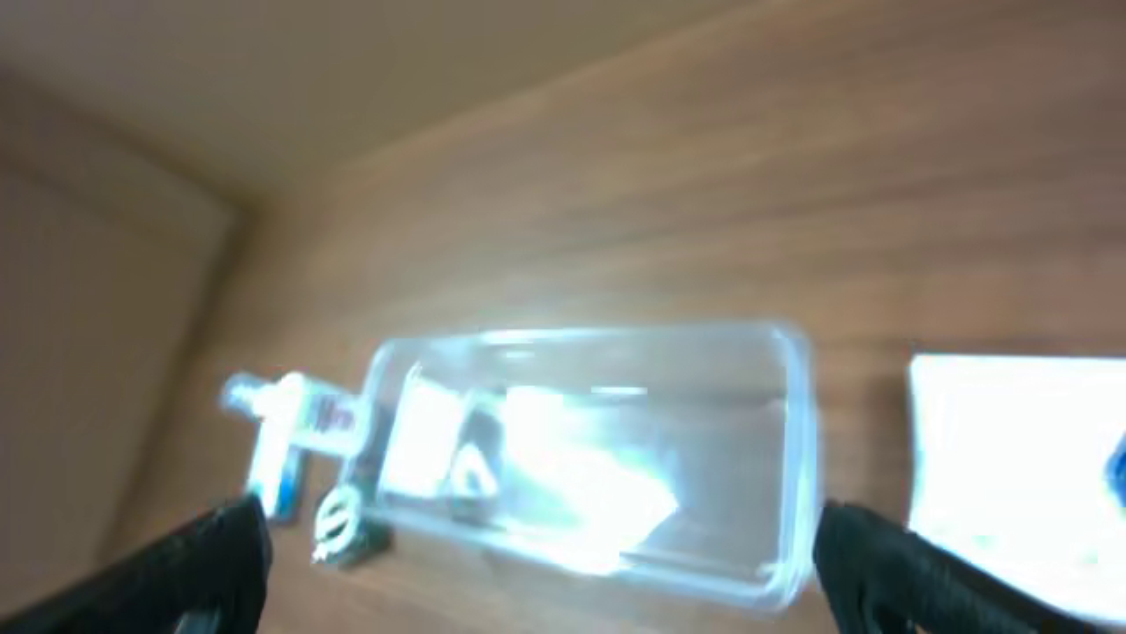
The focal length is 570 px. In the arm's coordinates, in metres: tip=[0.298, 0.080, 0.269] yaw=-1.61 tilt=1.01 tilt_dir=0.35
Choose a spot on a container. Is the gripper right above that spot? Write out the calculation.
Container: pixel (600, 451)
Going straight down, the gripper lands at: (827, 581)
Gap right in the image ~ -0.140 m
Gap up in the image ~ 0.089 m
Image right, in the arm's axes = (cos(yaw), sin(yaw)) = (cos(-1.61), sin(-1.61)) = (-0.039, -0.999)
Image up, in the arm's axes = (-sin(yaw), cos(yaw)) = (0.999, -0.039)
Move = gap right * image right + gap up * image up = -0.140 * (-0.039, -0.999) + 0.089 * (0.999, -0.039) = (0.094, 0.136) m
Target = tip + move = (0.298, 0.080) + (0.094, 0.136) = (0.392, 0.216) m
Distance to move = sqrt(0.094**2 + 0.136**2) = 0.165 m
Lined up (within 0.02 m)? 0.165 >= 0.02, so no
